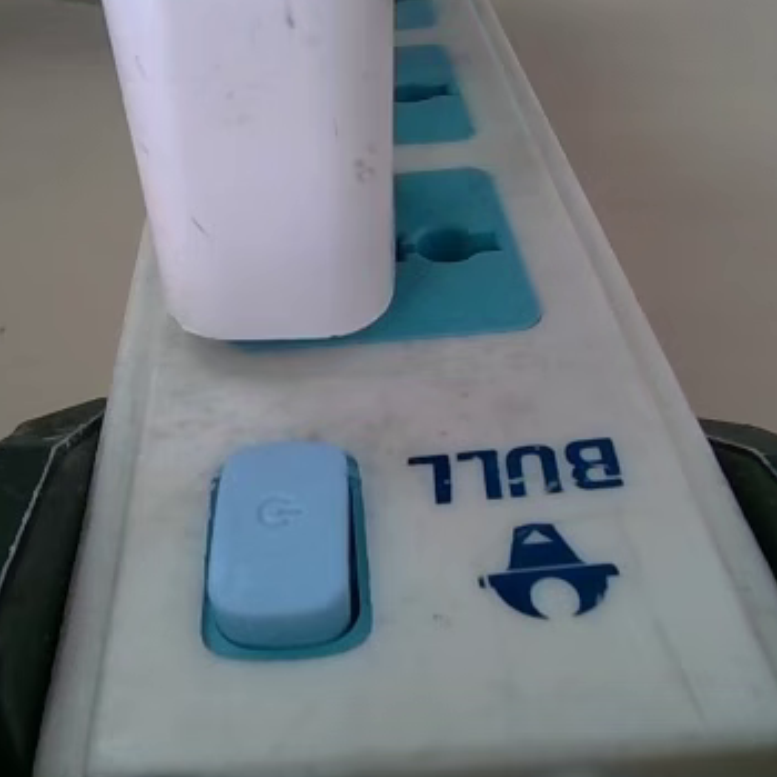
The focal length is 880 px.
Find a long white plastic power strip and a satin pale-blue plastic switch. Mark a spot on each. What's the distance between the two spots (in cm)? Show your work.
Long white plastic power strip: pixel (678, 693), depth ≈ 6.1 cm
Satin pale-blue plastic switch: pixel (278, 542), depth ≈ 6.7 cm
Gap in the image plane ≈ 3.0 cm
Depth gap = 6.7 - 6.1 = 0.6 cm
Distance = √(gap in the image plane² + depth gap²) = √(3.0² + 0.6²) = 3.1 cm
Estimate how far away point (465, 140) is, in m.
0.116
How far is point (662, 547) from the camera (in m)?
0.068
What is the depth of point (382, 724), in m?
0.060
